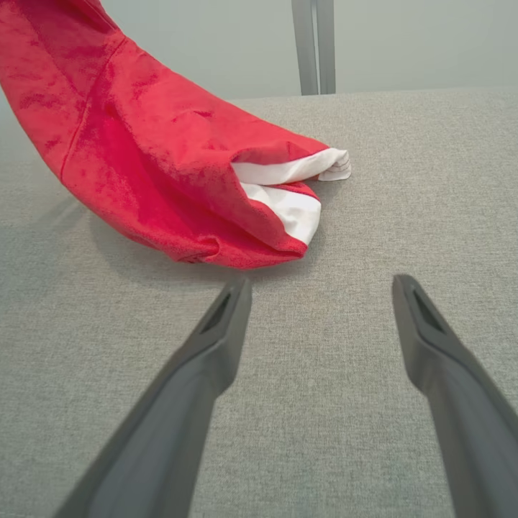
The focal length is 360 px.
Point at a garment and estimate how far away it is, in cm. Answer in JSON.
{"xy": [188, 171], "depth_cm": 21.4}
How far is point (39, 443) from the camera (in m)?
0.21
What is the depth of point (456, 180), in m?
0.31
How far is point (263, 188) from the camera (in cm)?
25.6
